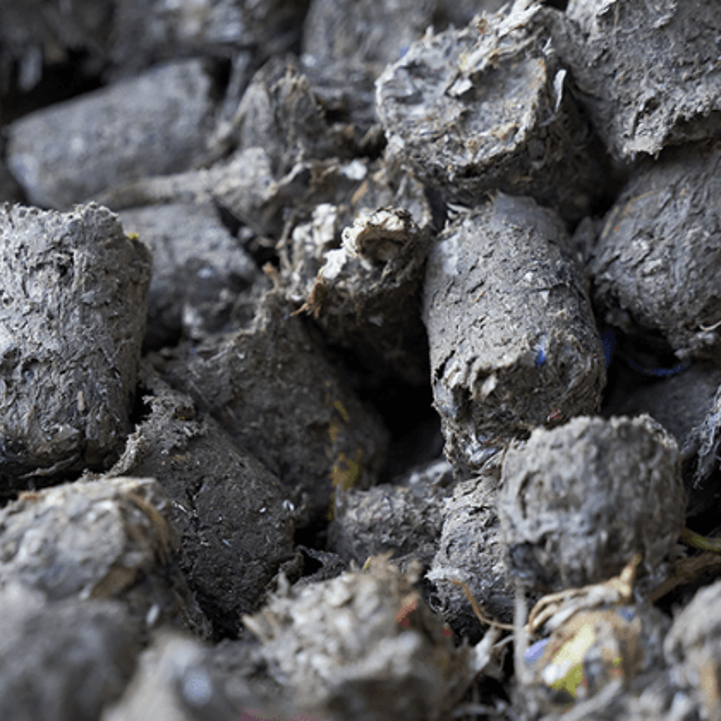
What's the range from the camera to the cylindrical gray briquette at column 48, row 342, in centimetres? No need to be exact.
Looks like 12 centimeters.
